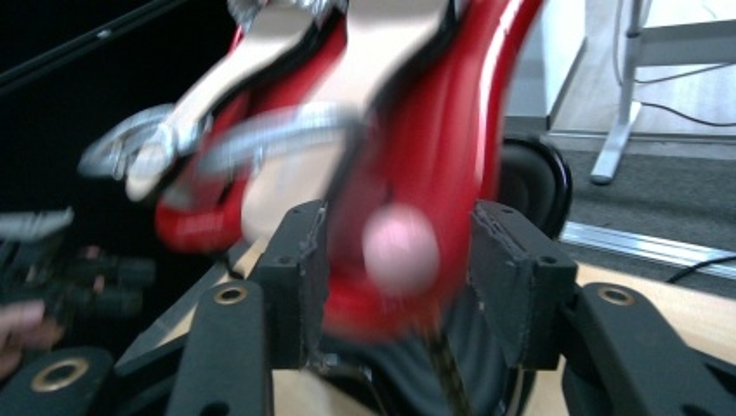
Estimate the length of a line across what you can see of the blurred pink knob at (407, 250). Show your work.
Physical size ~ 3.2 cm
Edge pixels: (363, 250), (438, 250)
Size in the image = 438 - 363 = 75 px
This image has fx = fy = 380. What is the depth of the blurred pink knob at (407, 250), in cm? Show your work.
Distance from the camera = focal length * physical size / size in the image = 380 * 3.2 / 75 = 16.2 cm
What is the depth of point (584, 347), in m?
0.07
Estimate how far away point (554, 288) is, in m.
0.07
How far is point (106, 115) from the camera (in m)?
0.95
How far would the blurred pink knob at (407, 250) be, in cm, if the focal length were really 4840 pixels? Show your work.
Distance from the camera = focal length * physical size / size in the image = 4840 * 3.2 / 75 = 206.5 cm
